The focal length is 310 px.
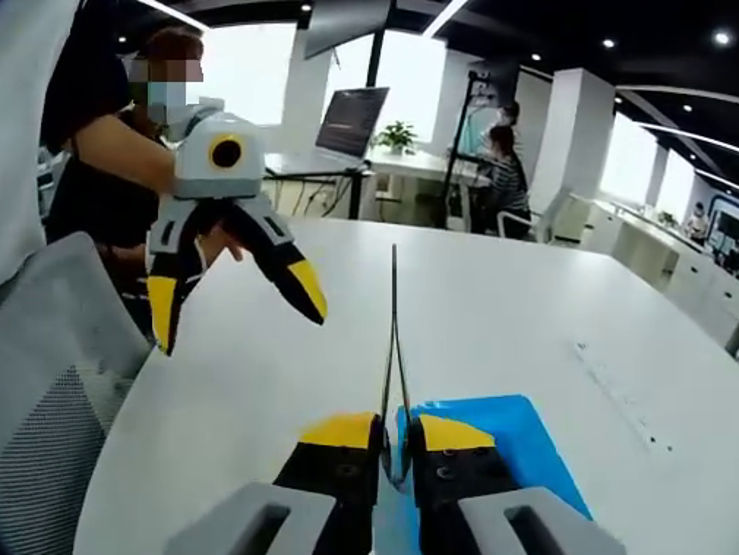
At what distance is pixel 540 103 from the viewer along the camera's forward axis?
12.012 ft

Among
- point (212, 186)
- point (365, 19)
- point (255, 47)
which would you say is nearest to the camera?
point (212, 186)

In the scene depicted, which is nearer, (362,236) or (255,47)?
(362,236)

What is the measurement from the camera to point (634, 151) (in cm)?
349.7

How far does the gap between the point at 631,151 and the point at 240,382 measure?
19.639 ft

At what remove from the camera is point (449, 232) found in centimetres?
80.4

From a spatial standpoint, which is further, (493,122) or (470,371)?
(493,122)

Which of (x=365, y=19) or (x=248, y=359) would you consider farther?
(x=365, y=19)

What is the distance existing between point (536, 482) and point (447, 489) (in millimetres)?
207

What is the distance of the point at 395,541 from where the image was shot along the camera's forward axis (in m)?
0.16

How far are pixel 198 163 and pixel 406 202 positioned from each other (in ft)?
9.67

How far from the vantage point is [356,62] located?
358.4 centimetres

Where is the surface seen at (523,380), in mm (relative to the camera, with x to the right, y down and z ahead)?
(185, 126, 328)

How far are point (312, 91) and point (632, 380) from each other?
4.64m

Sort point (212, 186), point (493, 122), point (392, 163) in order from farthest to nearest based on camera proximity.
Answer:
point (392, 163) > point (493, 122) > point (212, 186)

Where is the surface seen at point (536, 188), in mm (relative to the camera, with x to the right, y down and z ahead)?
(2393, -1308, 3881)

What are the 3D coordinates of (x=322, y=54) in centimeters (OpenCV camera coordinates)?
(-75.0, -315.7, 355.4)

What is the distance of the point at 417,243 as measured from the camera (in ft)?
2.27

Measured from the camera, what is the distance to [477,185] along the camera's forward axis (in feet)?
6.93

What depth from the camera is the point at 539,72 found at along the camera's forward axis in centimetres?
347.1

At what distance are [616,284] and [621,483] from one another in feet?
2.17

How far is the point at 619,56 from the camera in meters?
2.01

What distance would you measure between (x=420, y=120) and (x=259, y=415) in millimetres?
4462
